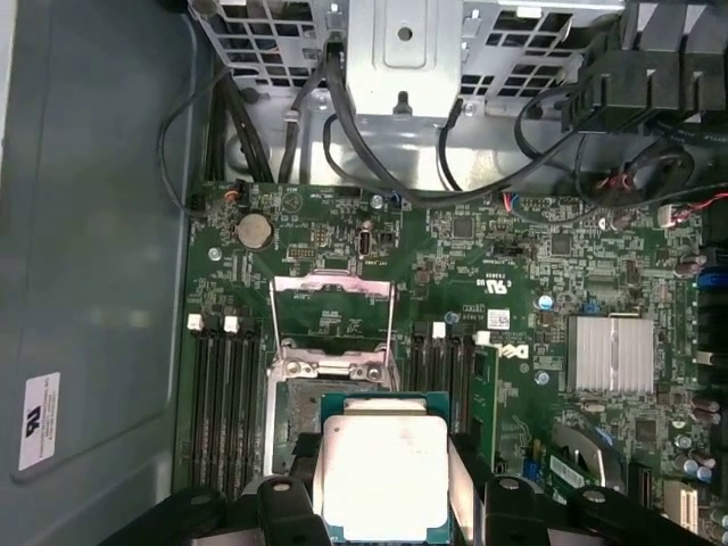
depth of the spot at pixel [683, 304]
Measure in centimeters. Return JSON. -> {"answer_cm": 26.2}
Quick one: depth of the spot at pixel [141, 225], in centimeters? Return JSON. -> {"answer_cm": 21.7}
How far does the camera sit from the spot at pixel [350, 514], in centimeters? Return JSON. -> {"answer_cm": 15.5}
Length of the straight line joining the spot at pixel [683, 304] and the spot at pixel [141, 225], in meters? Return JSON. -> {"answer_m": 0.301}
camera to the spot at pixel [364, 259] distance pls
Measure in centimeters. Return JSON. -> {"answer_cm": 26.7}
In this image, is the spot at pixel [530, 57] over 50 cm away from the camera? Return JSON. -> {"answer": false}
